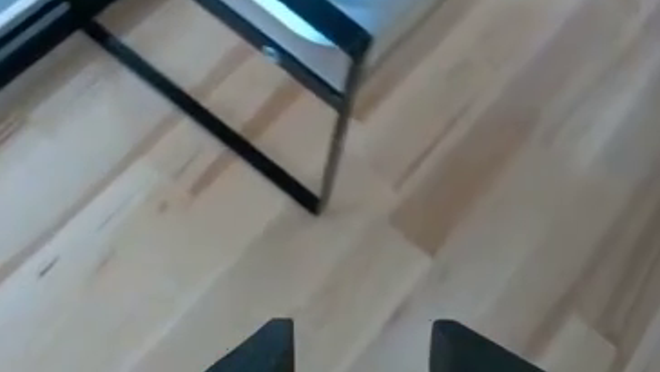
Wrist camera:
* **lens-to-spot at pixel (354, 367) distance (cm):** 33.0
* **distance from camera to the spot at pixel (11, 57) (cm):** 36.7
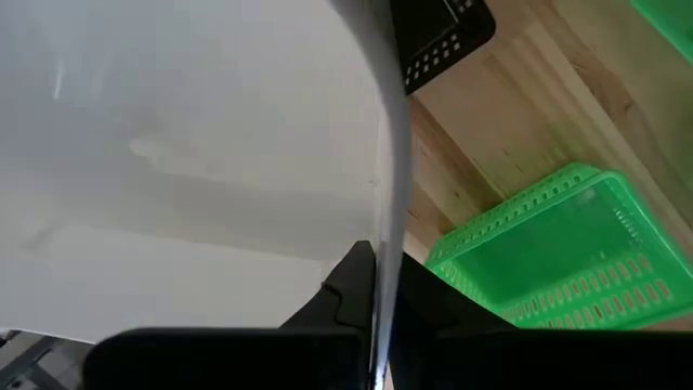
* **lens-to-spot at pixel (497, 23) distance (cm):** 22.8
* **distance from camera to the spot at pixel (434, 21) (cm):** 23.4
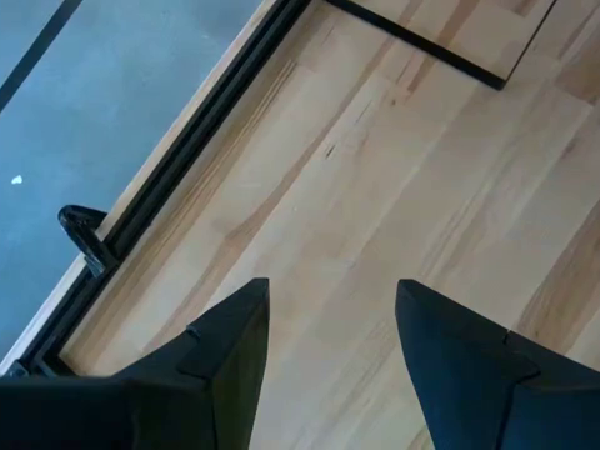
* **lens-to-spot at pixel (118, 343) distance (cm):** 38.7
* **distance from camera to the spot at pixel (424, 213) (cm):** 35.4
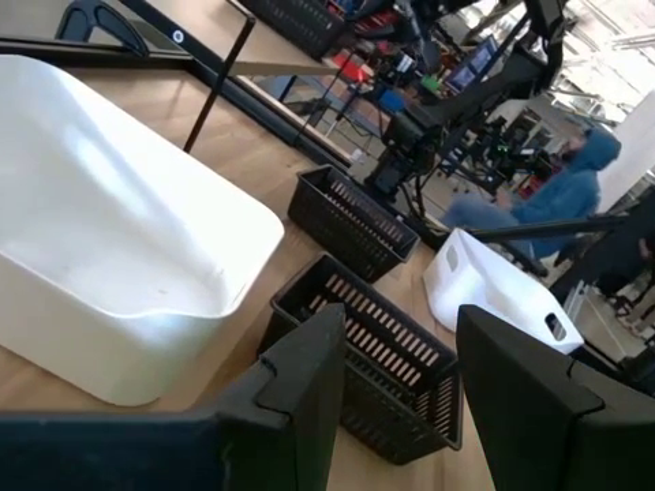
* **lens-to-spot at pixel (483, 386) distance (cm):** 8.5
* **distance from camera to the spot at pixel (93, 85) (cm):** 53.7
